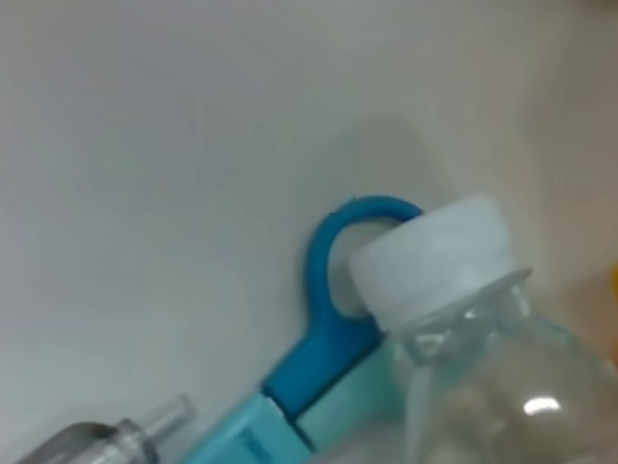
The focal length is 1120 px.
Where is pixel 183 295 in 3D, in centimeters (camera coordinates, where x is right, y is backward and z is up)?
(-2.6, -23.3, -1.3)

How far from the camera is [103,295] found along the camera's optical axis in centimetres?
22.7

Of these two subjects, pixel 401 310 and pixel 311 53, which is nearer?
pixel 401 310

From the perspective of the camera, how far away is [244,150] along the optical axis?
9.62 inches

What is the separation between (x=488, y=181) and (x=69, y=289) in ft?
0.329

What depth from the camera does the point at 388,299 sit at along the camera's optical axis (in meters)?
0.211

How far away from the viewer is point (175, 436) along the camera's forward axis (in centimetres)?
22.5

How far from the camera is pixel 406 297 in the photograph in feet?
0.683

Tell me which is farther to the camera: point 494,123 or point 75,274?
point 494,123

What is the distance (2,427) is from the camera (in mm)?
215

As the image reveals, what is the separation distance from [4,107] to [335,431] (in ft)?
0.304

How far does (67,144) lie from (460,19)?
0.324 ft

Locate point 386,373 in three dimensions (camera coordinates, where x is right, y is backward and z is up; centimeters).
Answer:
(1.6, -23.9, -3.0)

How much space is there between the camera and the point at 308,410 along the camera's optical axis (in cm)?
23.1

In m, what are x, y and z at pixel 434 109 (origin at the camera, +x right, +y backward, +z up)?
(0.029, -0.263, 0.029)

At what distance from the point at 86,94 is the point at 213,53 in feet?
0.096

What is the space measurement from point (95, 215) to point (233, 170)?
0.031 metres

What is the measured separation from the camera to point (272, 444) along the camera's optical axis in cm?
22.7

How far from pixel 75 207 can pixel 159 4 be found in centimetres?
4.8

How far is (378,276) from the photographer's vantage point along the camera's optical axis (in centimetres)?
21.2

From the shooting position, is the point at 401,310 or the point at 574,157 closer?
the point at 401,310
